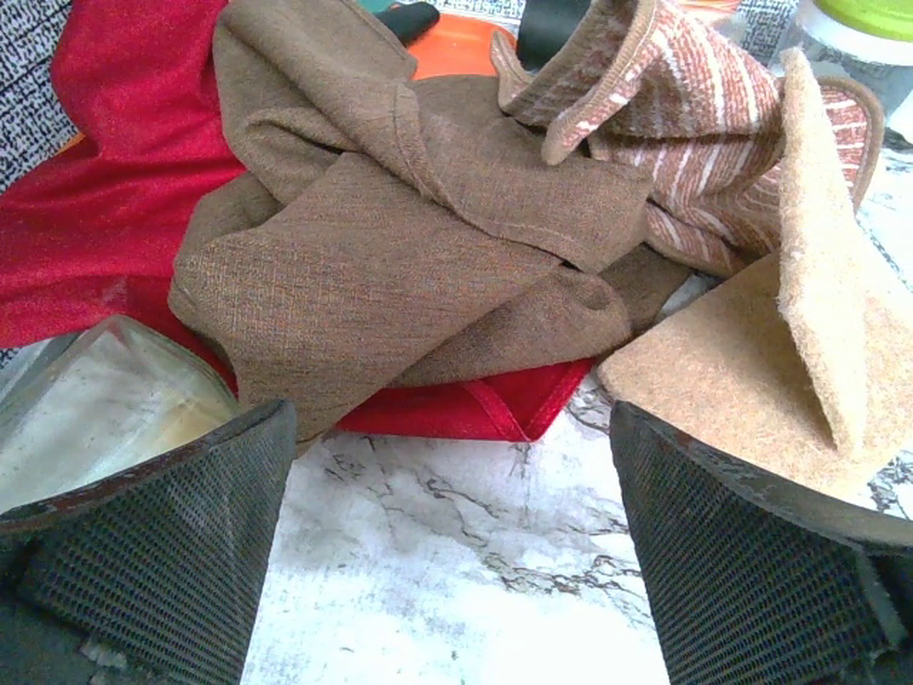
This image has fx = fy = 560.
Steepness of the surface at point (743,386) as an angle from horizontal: 8°
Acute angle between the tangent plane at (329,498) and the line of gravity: 90°
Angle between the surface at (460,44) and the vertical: 83°
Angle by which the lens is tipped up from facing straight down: 34°
